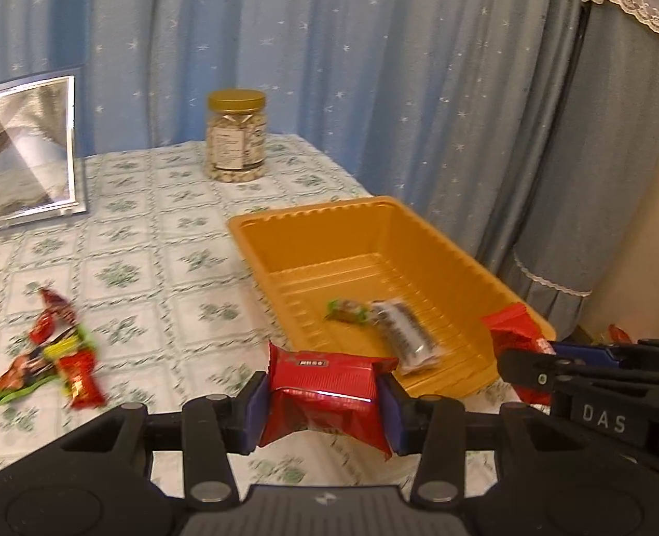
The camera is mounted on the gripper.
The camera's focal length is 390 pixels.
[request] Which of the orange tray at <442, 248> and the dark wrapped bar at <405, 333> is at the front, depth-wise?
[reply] the dark wrapped bar
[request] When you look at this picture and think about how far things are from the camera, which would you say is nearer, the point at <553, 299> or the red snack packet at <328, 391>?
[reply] the red snack packet at <328, 391>
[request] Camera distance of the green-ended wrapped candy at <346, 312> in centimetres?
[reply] ~36.4 centimeters
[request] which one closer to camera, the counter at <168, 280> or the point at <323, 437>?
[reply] the point at <323, 437>
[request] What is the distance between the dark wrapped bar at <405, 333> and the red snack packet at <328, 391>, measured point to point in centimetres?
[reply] ~21.6 centimeters
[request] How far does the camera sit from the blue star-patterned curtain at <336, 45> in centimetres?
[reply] ~84.2 centimeters
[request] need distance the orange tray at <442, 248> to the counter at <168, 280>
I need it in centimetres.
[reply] ~29.1 centimeters
